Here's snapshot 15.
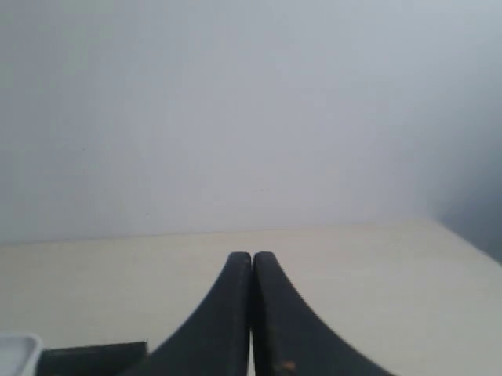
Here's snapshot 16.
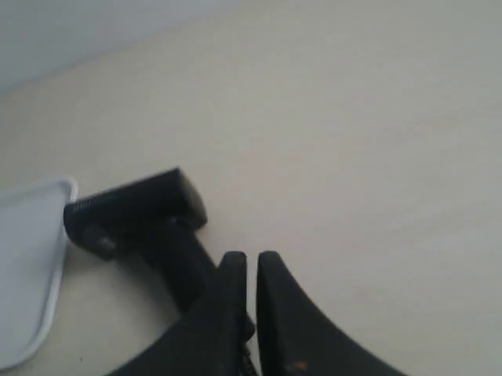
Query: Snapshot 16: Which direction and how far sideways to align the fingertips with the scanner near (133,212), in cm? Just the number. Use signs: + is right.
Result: -8.8
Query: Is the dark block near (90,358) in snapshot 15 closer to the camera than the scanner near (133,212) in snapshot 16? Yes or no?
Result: no
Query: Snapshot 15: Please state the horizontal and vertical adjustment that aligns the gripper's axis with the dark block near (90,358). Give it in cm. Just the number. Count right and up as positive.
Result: [-14.1, -20.2]
